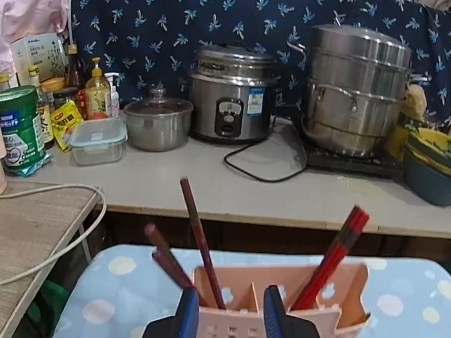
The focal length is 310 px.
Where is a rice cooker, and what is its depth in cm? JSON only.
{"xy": [233, 80], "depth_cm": 73.6}
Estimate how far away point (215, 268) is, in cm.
30.7
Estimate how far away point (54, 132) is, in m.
0.80
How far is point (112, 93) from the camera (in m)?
0.96
